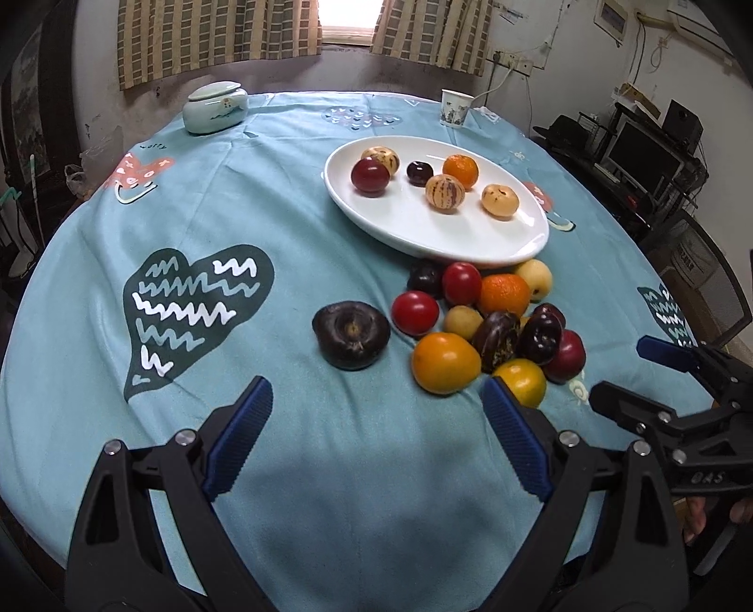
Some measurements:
> Counting objects from the left edge of the photo, would the paper cup be counted before the pale lidded jar?
Options: no | yes
no
> If you cut the photo in half but wanted to keep the pale lidded jar, which half would you throw away, right or left?
Options: left | right
right
> Suppose the planner flips the frame vertically. Which side, left or right, holds the blue patterned cloth at x=188, y=212?
Options: left | right
left
> In a re-render with exponential distance fog, which would show weaker contrast, the paper cup or the orange-yellow fruit at x=446, y=363?
Options: the paper cup | the orange-yellow fruit
the paper cup
